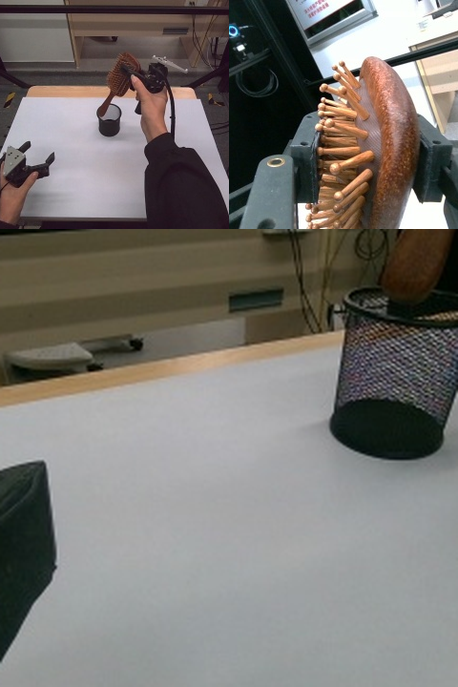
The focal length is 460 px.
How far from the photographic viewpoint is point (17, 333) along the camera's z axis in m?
1.32

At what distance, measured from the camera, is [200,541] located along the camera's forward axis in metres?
0.25

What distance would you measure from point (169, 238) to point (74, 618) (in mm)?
1376

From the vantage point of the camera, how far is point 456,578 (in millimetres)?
232

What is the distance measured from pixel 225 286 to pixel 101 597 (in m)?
1.46

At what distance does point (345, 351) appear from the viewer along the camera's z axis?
1.045 ft

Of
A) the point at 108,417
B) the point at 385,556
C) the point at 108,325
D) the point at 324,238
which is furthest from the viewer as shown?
the point at 324,238

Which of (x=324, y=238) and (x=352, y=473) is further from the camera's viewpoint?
(x=324, y=238)

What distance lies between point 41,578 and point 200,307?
154.4cm

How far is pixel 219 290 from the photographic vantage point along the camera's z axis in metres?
1.53

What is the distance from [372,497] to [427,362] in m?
0.09

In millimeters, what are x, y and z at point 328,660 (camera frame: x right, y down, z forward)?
(42, 85, 193)

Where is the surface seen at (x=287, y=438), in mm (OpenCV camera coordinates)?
(43, -15, 345)

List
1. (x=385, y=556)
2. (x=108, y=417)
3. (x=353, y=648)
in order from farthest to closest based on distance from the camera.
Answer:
1. (x=108, y=417)
2. (x=385, y=556)
3. (x=353, y=648)

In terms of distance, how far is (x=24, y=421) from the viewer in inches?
14.40

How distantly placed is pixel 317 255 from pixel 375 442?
57.33 inches

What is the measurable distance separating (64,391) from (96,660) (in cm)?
33.3

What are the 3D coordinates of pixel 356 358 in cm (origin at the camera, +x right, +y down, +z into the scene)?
(8.5, -6.7, 30.8)

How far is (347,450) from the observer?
13.01 inches

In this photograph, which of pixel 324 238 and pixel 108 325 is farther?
pixel 324 238

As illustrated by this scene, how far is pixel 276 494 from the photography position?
0.29 m

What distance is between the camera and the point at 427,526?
264 mm

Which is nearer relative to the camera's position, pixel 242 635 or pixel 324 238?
pixel 242 635
